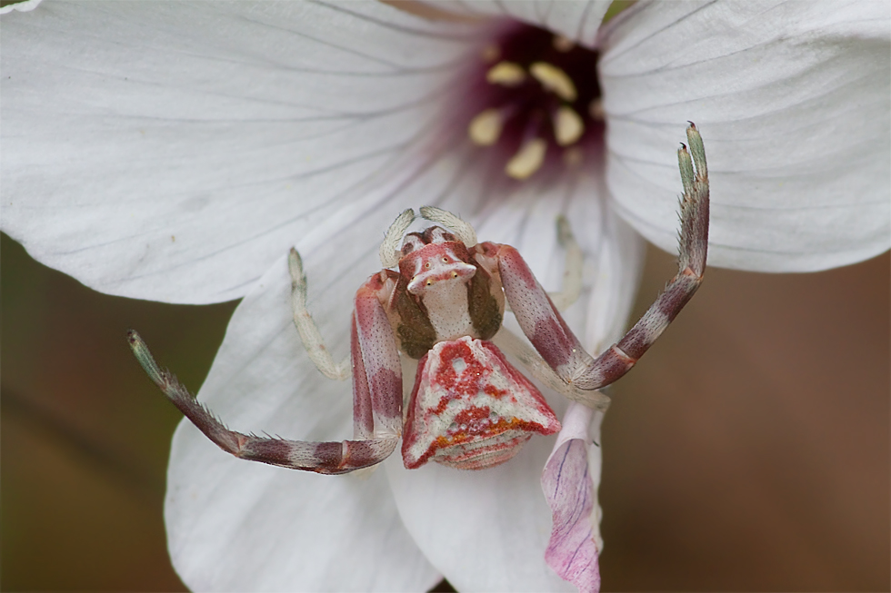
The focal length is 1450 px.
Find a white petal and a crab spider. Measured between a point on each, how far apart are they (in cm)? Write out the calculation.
White petal: at (272, 499), depth ≈ 5.1 cm
Crab spider: at (460, 345), depth ≈ 4.7 cm
Offset across the image ≈ 0.9 cm
Depth offset = 5.1 - 4.7 = 0.4 cm
Straight-line distance = √(offset across the image² + depth offset²) = √(0.9² + 0.4²) = 1.0 cm
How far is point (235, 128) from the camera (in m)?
0.049
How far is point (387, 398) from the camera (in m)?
0.047
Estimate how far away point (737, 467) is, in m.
0.066
